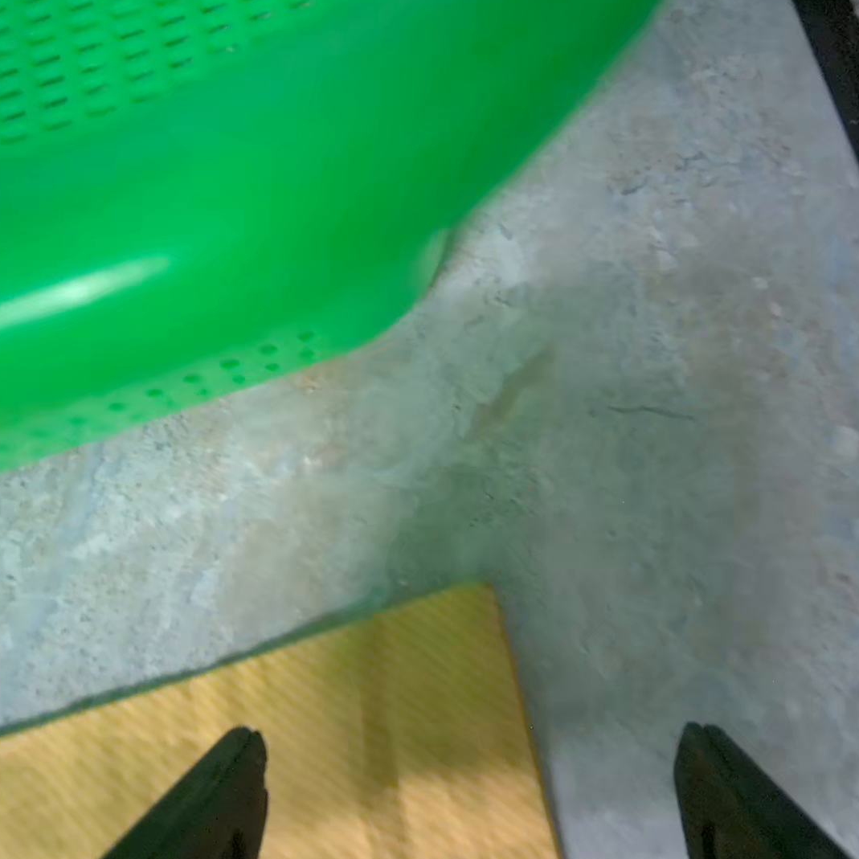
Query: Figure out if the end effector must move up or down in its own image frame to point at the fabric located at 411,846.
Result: Down
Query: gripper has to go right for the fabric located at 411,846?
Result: No
